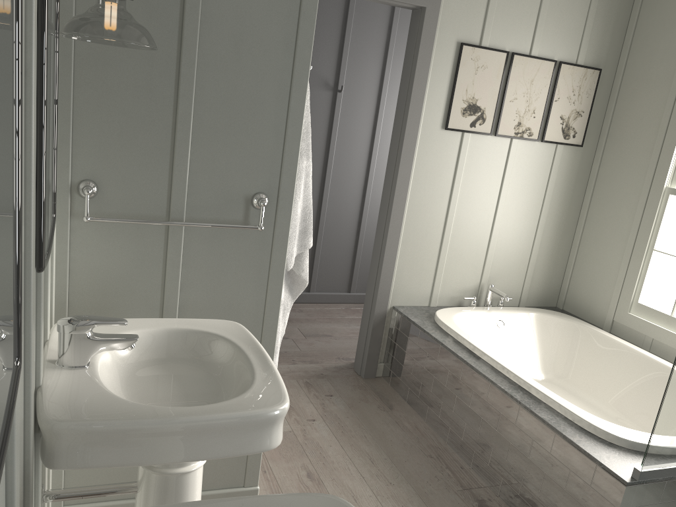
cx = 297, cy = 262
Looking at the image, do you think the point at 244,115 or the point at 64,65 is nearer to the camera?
the point at 64,65

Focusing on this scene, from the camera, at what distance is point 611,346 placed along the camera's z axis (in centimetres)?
330

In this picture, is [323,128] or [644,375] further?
[323,128]

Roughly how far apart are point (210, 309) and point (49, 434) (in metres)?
0.92

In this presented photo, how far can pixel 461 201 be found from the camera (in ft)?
11.3

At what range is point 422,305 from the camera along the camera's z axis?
356 centimetres

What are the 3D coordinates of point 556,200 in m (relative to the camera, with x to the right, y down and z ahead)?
(1.62, -0.39, 3.66)

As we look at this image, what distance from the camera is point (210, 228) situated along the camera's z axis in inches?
76.2

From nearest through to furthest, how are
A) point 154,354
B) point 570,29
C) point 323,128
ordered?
point 154,354 → point 570,29 → point 323,128

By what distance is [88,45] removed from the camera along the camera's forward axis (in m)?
1.66

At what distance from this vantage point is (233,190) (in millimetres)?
1922

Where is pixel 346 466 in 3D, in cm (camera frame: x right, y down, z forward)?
(22, 93, 265)

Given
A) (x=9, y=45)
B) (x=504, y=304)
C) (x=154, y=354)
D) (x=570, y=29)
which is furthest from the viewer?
(x=504, y=304)

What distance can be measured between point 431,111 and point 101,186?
2.04 m

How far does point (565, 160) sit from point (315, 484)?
2.49 m

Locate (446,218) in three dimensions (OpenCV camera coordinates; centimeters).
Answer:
(88, -26, 343)

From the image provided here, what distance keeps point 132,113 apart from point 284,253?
26.6 inches

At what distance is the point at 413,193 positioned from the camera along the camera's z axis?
3.32 m

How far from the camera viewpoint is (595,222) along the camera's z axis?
144 inches

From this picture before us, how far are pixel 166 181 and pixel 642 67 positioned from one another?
2.99m

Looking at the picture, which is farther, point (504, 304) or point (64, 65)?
point (504, 304)

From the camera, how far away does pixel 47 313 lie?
145 cm

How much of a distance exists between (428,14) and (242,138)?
1.67 meters
